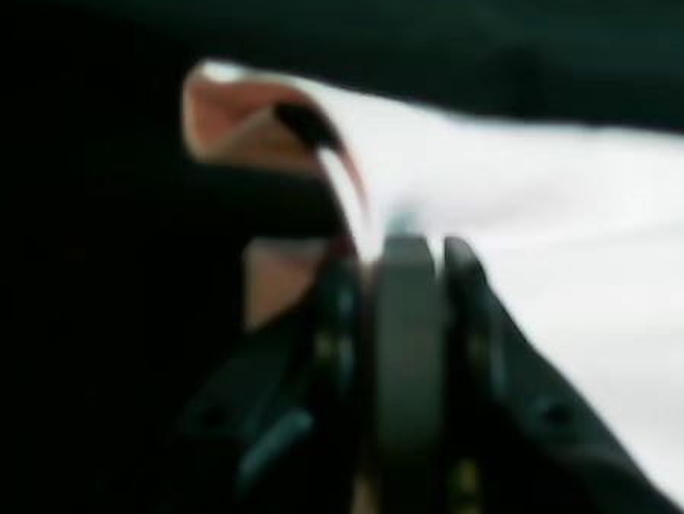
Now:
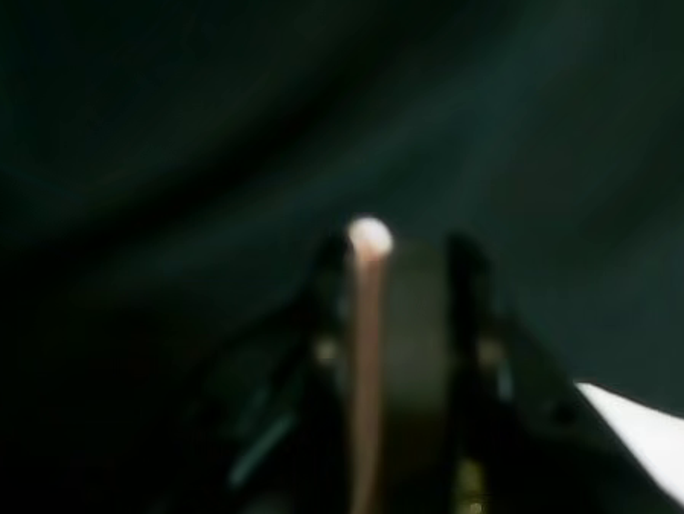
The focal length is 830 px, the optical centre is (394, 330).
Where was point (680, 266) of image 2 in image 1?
out of view
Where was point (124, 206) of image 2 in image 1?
out of view
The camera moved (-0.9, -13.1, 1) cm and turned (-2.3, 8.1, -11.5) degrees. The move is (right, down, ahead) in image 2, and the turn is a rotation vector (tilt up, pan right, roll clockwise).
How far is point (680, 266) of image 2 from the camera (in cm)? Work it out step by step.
In image 1: out of view, so can't triangulate
Depth ≈ 24.3 cm
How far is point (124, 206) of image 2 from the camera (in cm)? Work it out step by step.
In image 1: out of view, so can't triangulate
Depth ≈ 20.2 cm
